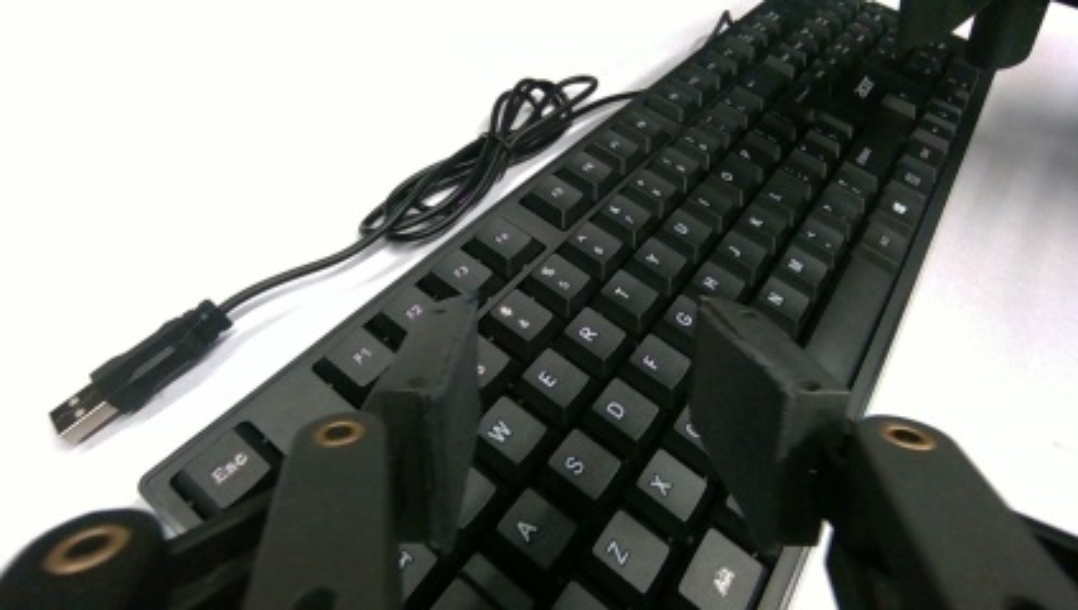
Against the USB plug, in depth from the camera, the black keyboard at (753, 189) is farther.
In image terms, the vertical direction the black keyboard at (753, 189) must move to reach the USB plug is down.
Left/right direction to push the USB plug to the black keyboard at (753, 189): right.
